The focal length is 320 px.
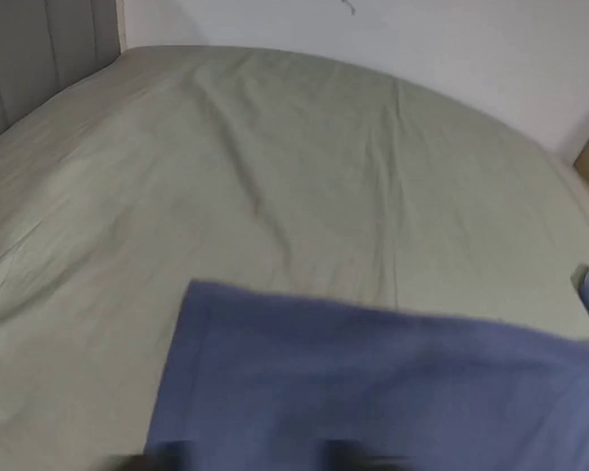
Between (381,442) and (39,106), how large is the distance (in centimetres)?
68.5

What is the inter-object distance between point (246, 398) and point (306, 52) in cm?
87.8

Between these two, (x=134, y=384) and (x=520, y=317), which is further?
(x=520, y=317)

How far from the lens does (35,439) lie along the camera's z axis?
0.350 feet

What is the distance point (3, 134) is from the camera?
349mm

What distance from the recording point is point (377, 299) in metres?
0.224

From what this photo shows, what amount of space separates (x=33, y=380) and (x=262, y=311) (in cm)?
15.1

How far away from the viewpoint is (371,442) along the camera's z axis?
0.148 meters

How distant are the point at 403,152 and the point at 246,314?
33.3 cm

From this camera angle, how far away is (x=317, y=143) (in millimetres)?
382

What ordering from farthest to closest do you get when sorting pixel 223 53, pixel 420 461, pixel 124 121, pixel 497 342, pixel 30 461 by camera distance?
pixel 223 53, pixel 124 121, pixel 497 342, pixel 420 461, pixel 30 461

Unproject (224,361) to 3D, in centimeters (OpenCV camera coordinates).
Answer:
(-3.9, 7.1, 16.8)

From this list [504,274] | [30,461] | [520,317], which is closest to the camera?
[30,461]

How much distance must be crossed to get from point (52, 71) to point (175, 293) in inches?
23.09

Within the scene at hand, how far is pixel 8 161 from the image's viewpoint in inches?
11.39

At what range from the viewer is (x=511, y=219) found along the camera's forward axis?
37.7 cm

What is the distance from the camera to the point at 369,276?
9.42 inches

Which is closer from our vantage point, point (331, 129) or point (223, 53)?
point (331, 129)

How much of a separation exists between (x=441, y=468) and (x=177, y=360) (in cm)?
17.2

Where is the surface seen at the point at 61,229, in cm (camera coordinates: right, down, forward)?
(-18.8, -1.5, 21.8)

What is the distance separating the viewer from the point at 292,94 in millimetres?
506

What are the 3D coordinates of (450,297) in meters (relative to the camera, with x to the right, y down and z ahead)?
(0.130, 0.045, 0.243)

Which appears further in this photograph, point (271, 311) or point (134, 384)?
point (271, 311)
